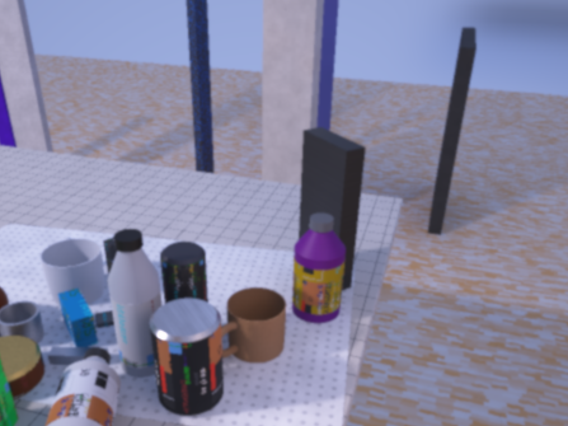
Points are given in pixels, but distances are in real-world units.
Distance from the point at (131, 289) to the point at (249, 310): 183 millimeters
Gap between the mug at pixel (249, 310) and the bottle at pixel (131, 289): 56 millimeters
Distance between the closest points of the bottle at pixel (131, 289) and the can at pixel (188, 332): 19 millimeters
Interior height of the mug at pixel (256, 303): 57 millimeters
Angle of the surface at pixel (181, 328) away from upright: 90°
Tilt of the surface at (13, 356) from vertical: 90°
